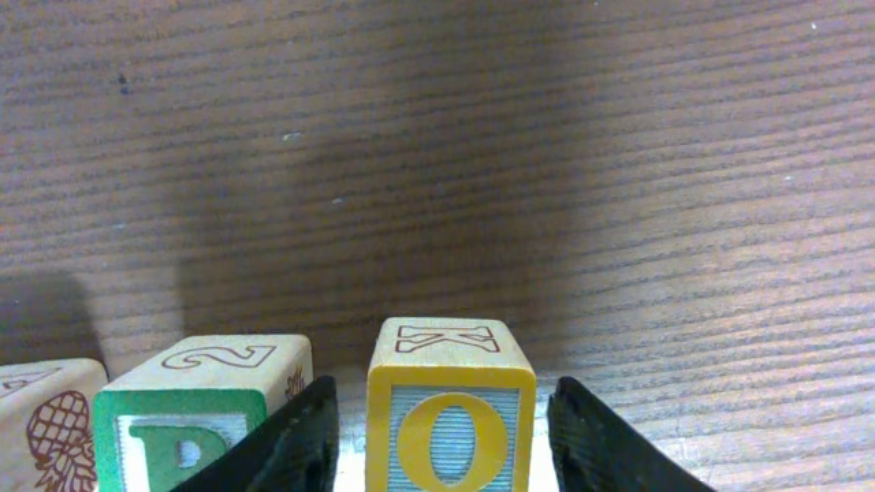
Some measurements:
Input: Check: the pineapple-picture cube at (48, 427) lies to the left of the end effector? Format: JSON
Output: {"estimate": true}
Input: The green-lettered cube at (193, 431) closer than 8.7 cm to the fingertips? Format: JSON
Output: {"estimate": true}
